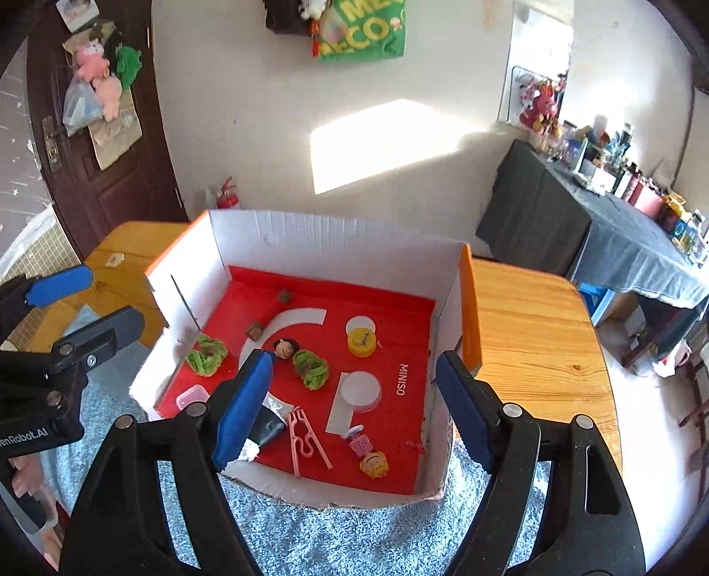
### I'd like to know the width of the green plush toy at (311, 367). (Unit: centimeters)
3 centimeters.

### Let me know the depth of the pink plastic clip at (299, 445).
a) 21 centimeters b) 43 centimeters
a)

### What is the direct line distance between the green plush toy at (311, 367) and the pink plastic clip at (299, 445)?
a) 2 centimeters b) 8 centimeters c) 1 centimeter d) 4 centimeters
b)

